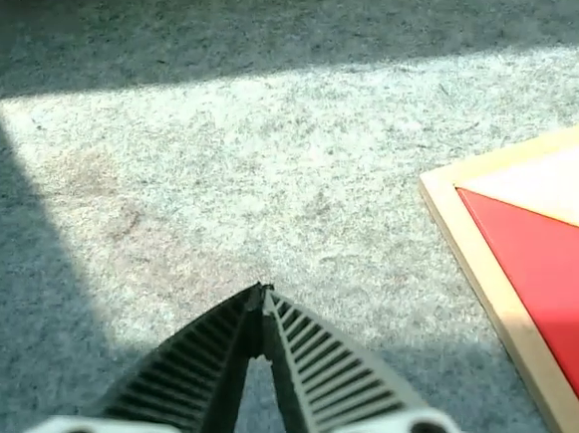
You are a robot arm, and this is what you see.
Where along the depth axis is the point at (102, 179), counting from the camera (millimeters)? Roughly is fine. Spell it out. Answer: two hundred twenty-two millimetres
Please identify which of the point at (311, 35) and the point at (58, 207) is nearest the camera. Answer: the point at (58, 207)
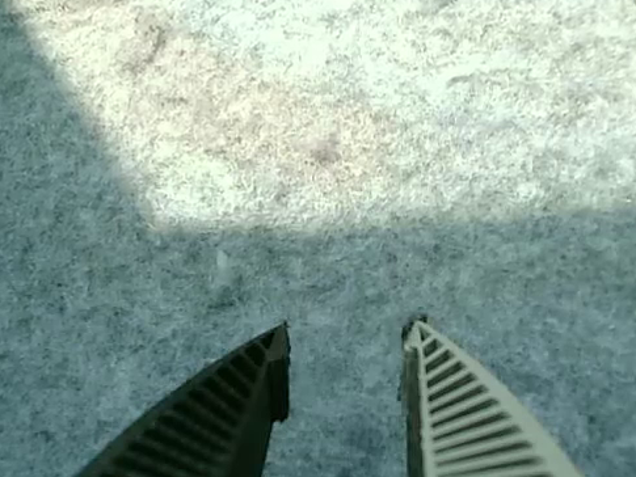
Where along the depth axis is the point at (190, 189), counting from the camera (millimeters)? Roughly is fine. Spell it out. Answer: one hundred sixty-six millimetres
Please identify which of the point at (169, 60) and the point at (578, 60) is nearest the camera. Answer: the point at (578, 60)
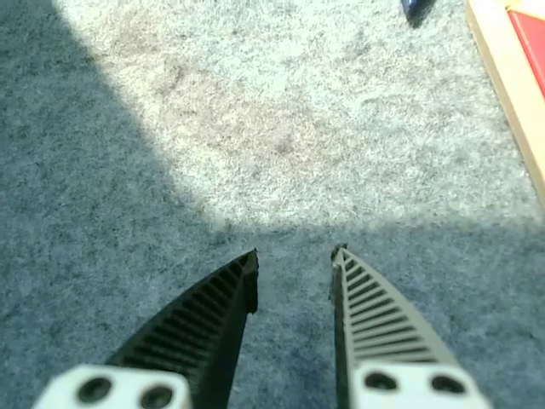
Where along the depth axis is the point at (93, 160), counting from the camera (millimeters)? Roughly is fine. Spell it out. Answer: one hundred eighty-eight millimetres
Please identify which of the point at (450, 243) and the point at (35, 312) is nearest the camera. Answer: the point at (450, 243)
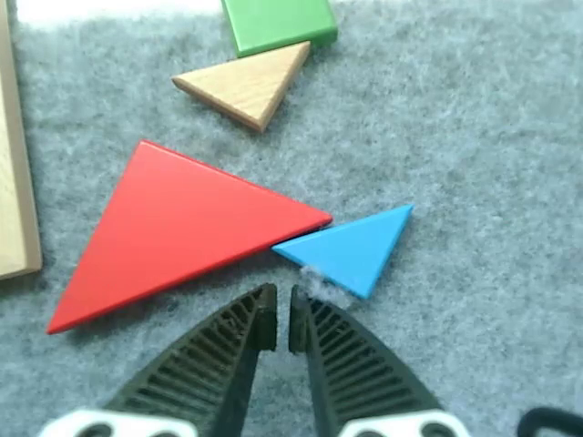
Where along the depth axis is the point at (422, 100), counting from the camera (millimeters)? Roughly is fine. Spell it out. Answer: one hundred forty-five millimetres
